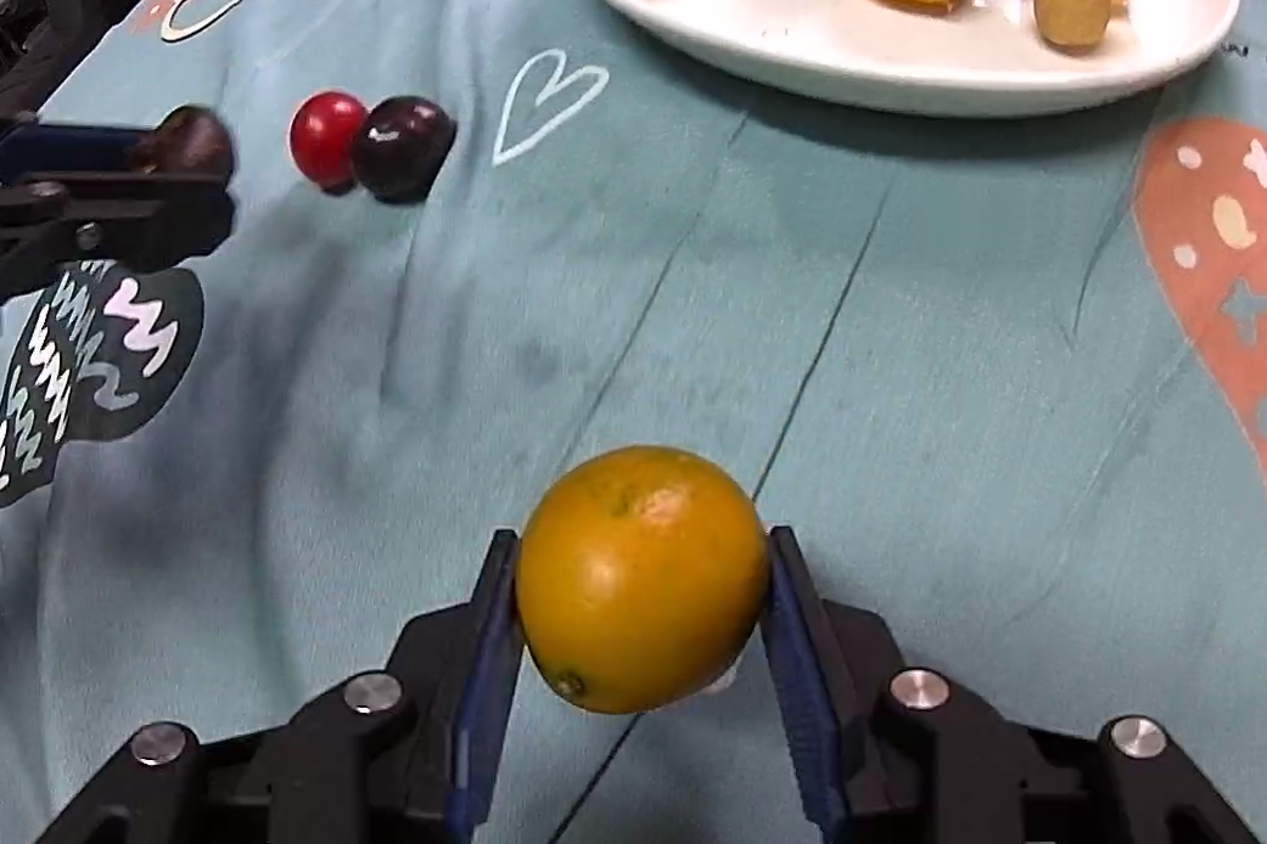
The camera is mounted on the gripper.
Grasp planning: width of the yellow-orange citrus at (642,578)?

1.4 in

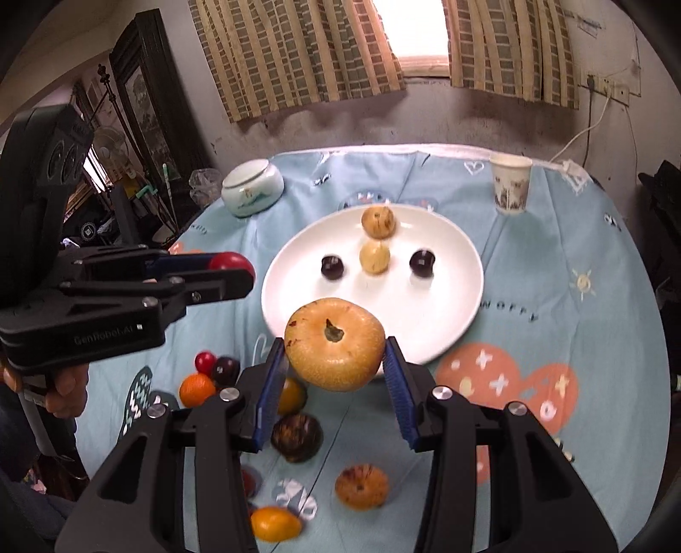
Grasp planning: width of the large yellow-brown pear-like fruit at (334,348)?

1.7 in

